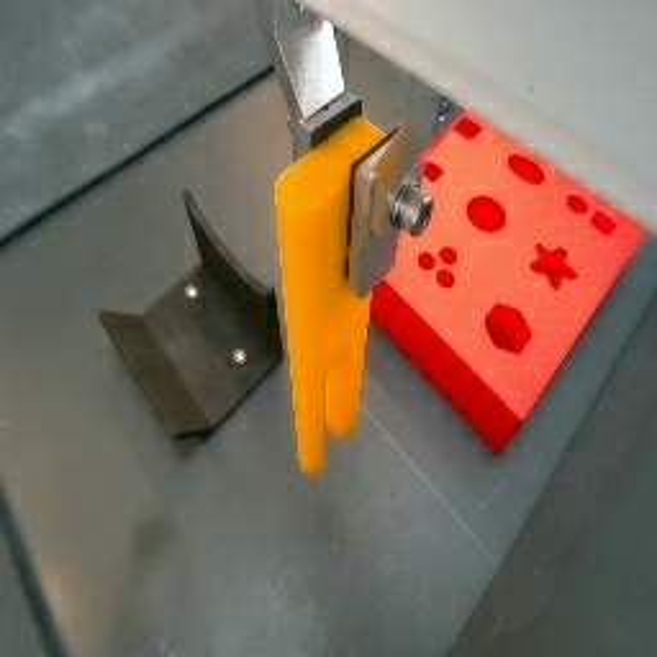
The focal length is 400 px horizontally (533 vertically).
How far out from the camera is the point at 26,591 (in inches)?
11.19

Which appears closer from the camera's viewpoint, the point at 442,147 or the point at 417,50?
the point at 417,50

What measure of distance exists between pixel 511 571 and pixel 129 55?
0.558 metres

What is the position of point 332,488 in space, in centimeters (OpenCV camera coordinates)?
(0.9, 9.2, 31.3)

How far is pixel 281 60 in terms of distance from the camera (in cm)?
11.7

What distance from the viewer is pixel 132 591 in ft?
0.930

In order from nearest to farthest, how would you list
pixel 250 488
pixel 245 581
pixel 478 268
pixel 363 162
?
pixel 363 162
pixel 245 581
pixel 250 488
pixel 478 268

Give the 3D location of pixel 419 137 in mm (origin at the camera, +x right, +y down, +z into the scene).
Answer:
(26, -38, 104)

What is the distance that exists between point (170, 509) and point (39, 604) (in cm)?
9.6

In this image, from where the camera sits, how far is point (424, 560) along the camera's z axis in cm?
28.9

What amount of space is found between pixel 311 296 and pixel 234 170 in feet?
1.231

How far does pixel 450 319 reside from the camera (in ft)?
1.044

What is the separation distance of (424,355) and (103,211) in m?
0.369

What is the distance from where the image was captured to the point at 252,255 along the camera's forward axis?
1.369 feet

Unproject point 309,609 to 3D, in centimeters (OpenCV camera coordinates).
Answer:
(-0.8, 14.5, 27.7)

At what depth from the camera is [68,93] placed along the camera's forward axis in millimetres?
452

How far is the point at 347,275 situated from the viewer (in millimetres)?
146

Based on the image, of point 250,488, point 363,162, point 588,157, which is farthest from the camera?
point 250,488

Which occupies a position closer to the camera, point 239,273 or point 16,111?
point 239,273

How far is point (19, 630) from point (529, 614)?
1.071 feet

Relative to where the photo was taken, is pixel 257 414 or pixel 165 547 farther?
pixel 257 414

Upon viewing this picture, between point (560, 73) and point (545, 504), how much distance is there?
0.965 ft

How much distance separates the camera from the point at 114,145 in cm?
47.3
